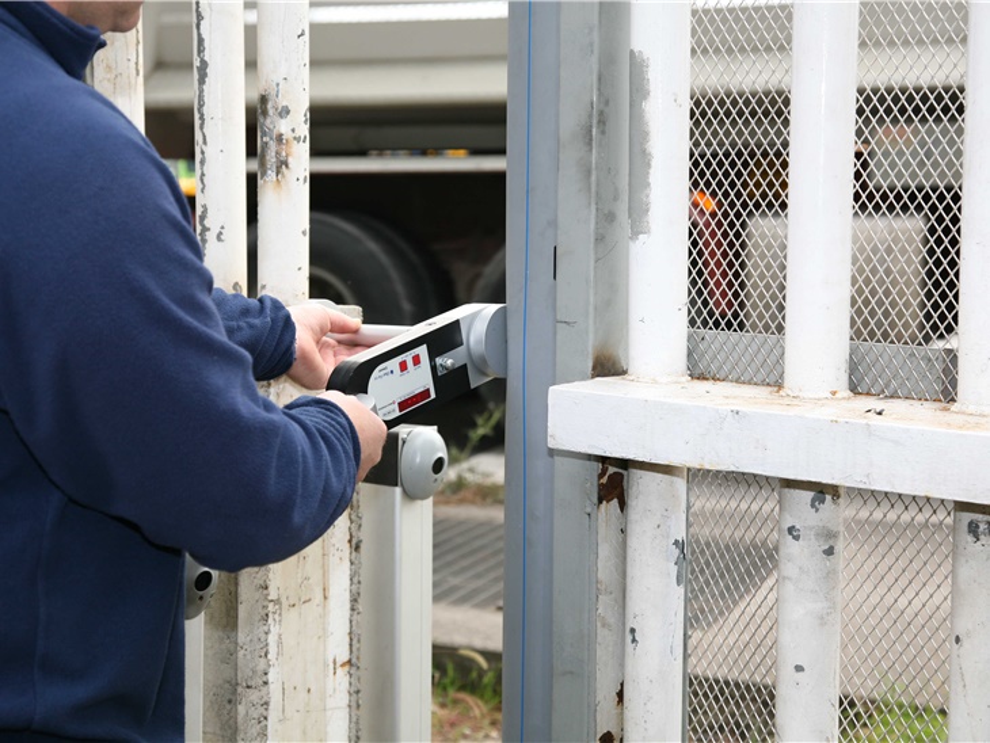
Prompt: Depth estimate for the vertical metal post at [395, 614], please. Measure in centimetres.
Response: Approximately 228.8 centimetres.

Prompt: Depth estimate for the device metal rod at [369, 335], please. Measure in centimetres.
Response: Approximately 233.3 centimetres.

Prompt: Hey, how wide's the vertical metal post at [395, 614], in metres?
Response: It measures about 0.083 metres.

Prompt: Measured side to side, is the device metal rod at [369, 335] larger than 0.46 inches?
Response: Yes

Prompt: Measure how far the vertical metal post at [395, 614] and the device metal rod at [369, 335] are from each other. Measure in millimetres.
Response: It's about 344 millimetres.

